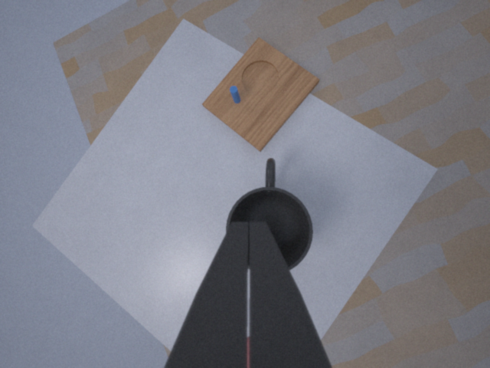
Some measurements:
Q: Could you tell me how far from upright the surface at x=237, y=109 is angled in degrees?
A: 90
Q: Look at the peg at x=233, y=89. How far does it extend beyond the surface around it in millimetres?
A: 30
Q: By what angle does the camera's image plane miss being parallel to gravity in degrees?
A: 80
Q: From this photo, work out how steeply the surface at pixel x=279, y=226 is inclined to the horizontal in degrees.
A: 0
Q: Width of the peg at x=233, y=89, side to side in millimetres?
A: 10
